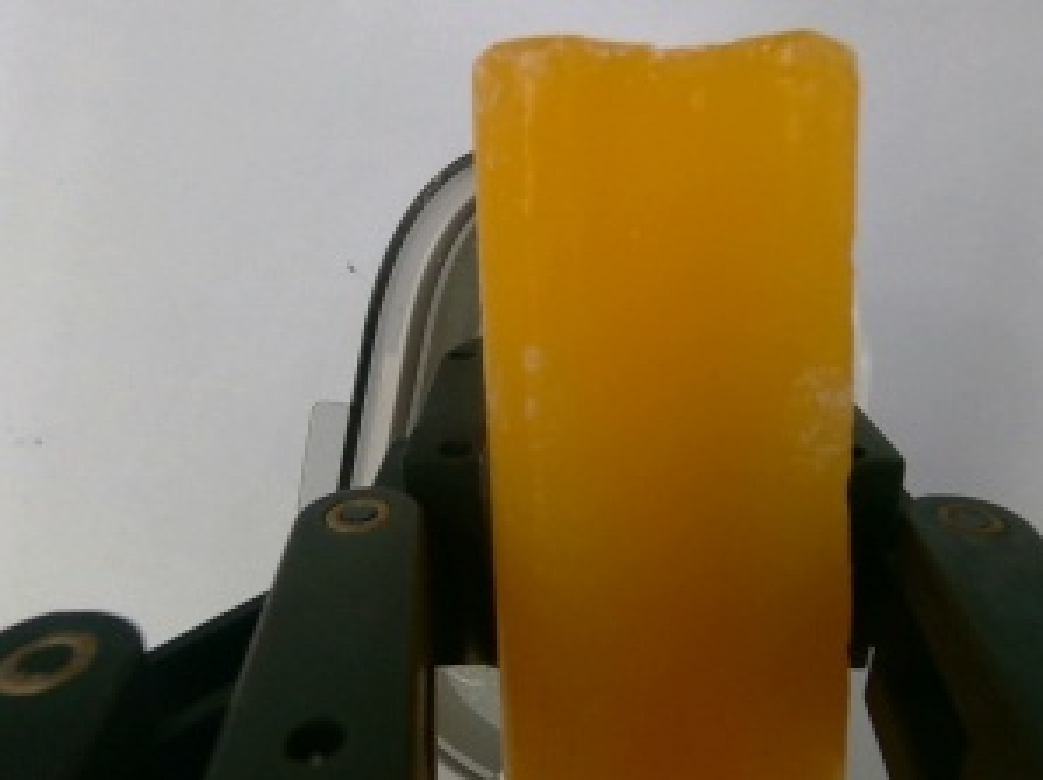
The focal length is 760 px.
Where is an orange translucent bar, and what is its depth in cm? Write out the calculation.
Pixel: (666, 159)
Edges: (491, 435), (848, 435)
Size in pixels = 848 − 491 = 357 px
Actual size ≈ 3.5 cm
Depth = focal length × actual size ÷ size in pixels = 760 × 3.5 ÷ 357 = 7.5 cm
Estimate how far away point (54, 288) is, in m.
0.205
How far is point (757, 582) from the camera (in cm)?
7.4
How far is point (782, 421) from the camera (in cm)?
7.3
